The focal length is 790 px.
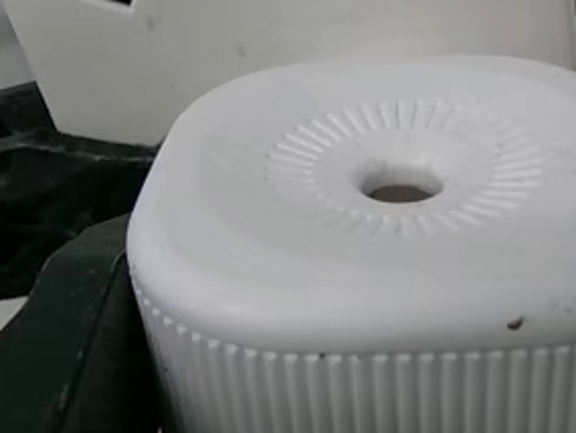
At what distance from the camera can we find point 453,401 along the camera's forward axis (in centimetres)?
6.5

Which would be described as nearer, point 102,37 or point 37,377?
point 37,377

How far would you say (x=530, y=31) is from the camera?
11.1cm

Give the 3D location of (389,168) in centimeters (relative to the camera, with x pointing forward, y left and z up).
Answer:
(8.8, -1.1, 0.5)

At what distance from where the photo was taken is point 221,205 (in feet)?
0.25

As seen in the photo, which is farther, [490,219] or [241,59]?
[241,59]

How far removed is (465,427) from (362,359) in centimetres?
1.1

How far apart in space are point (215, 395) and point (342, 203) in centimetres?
2.2

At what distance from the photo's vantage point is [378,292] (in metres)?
0.06

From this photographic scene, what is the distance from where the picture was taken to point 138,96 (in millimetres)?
126

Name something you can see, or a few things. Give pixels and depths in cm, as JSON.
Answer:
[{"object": "mosquito repellent heater", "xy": [413, 308], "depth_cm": 6.3}]

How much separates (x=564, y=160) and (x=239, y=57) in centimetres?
5.6

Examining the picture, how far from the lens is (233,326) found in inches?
2.60

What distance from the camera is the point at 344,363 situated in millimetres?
64

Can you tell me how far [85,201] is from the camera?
12.5 cm

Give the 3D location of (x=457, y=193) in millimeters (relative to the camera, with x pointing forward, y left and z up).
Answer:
(78, -17, 2)

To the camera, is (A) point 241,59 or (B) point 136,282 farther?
(A) point 241,59

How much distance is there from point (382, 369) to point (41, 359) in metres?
0.03
